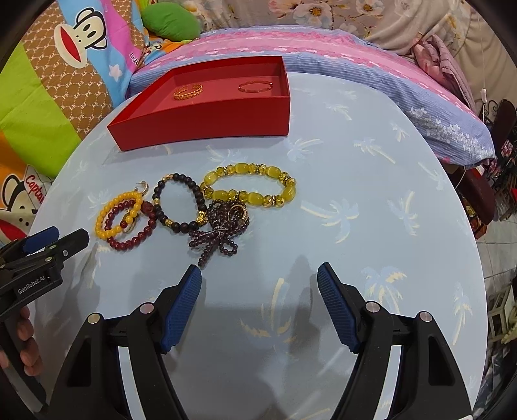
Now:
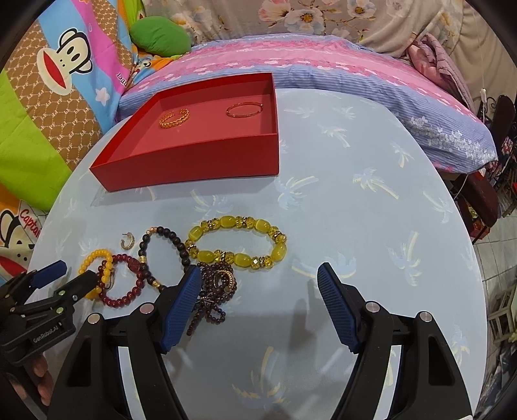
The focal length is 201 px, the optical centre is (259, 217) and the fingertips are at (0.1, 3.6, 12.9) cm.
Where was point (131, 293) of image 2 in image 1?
[142, 233]
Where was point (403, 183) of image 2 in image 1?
[400, 153]
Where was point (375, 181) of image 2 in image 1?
[375, 148]
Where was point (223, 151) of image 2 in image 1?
[240, 110]
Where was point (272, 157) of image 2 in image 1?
[283, 119]
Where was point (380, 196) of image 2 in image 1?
[379, 160]
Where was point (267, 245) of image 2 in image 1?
[277, 188]
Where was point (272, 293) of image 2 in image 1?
[283, 230]
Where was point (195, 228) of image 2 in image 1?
[211, 173]
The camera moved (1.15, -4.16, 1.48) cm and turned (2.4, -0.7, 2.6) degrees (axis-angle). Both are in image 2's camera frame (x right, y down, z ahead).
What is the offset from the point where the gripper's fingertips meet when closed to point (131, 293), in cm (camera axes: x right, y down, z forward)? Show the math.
Match in image 1: (142, 233)
Lens distortion: too large to triangulate
Depth by eye: about 14.0 cm
Right of the camera: about -11.2 cm
Down from the camera: about 6.7 cm
Offset = (right, down, depth) - fingertips = (-11.2, 6.7, 14.0) - (0.1, 3.6, 12.9) = (-11.3, 3.1, 1.1) cm
If I closed now, would that point be between the fingertips? no
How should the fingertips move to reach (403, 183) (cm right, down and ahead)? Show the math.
Match in image 1: (400, 153)
Lens distortion: too large to triangulate
Depth by eye: about 18.5 cm
Right of the camera: about 16.5 cm
Down from the camera: about -3.9 cm
Offset = (right, down, depth) - fingertips = (16.5, -3.9, 18.5) - (0.1, 3.6, 12.9) = (16.4, -7.5, 5.6) cm
If I closed now, would that point be between the fingertips? no
